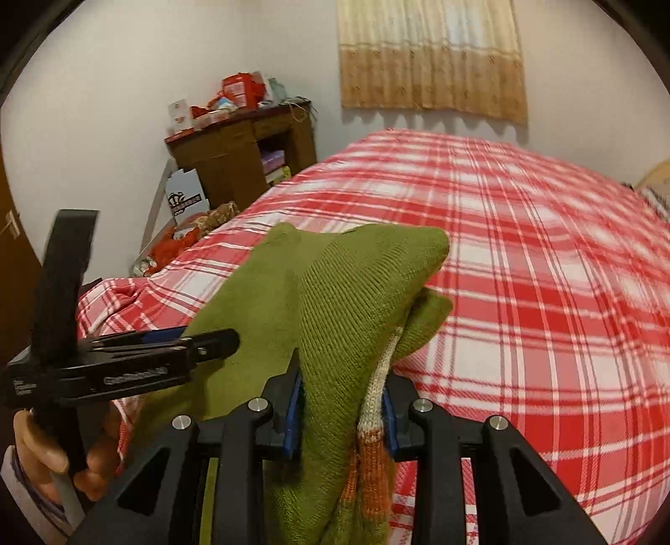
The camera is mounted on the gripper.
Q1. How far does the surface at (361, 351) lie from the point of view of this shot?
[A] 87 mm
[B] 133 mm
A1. [A] 87 mm

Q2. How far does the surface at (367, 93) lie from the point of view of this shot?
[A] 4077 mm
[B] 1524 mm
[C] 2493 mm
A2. [B] 1524 mm

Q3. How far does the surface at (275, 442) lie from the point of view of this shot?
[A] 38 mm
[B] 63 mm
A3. [B] 63 mm

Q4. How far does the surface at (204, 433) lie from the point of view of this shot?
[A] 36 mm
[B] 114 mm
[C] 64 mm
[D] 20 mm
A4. [C] 64 mm

